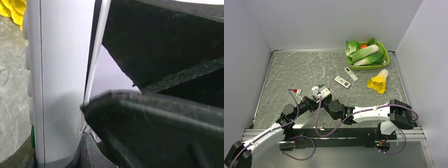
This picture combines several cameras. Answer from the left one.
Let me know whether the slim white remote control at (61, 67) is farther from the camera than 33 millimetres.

yes

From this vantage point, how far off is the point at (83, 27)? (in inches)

3.0 inches

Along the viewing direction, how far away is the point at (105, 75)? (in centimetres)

80.9 centimetres

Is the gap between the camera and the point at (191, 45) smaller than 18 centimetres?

yes

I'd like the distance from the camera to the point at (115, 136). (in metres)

0.075 metres

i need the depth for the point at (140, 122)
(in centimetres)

7.1 centimetres

